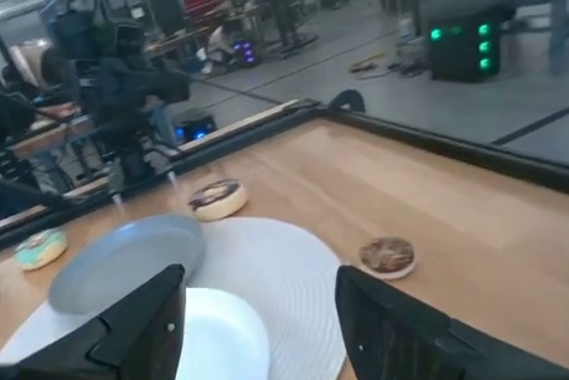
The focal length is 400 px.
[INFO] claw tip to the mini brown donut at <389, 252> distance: 27.9 cm.
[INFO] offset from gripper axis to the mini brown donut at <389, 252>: Right by 13.2 cm / down by 9.5 cm.
